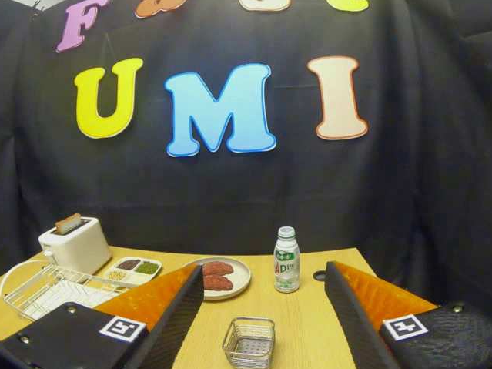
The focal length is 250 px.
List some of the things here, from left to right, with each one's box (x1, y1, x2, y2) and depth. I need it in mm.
- white toaster: [38, 217, 111, 274], 550 mm
- yellow letter U: [74, 58, 142, 139], 736 mm
- divided food tray: [102, 257, 162, 287], 599 mm
- blue letter M: [165, 63, 276, 157], 737 mm
- white round plate: [186, 257, 251, 301], 617 mm
- white plastic bottle: [274, 226, 300, 293], 524 mm

